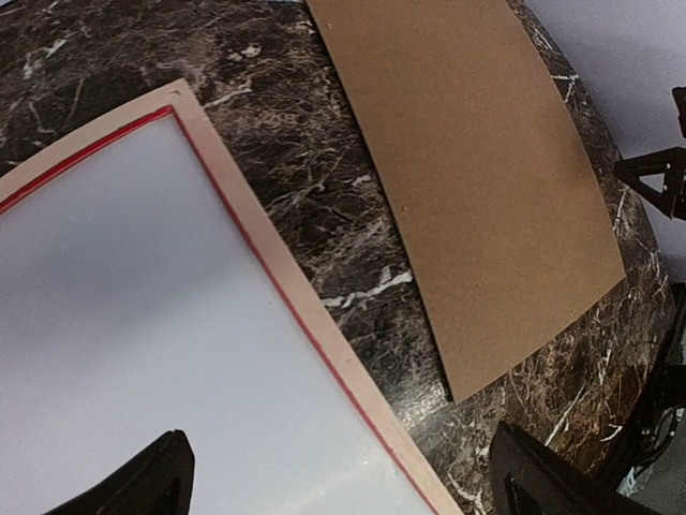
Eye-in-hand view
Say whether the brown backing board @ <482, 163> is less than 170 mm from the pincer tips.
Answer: No.
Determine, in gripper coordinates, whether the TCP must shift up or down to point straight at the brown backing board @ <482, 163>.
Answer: Up.
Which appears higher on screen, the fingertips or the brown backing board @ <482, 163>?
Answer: The brown backing board @ <482, 163>.
